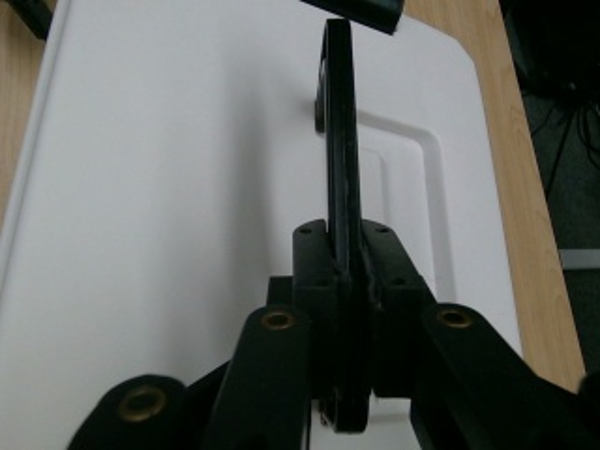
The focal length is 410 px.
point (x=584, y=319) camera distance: 127.0 centimeters
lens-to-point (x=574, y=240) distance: 132.6 centimeters
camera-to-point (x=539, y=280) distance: 40.6 centimeters
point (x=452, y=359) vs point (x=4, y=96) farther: point (x=4, y=96)
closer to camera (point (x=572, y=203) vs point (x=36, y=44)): point (x=36, y=44)
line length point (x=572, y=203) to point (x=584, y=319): 38.6 centimeters
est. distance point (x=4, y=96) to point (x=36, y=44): 4.6 centimeters
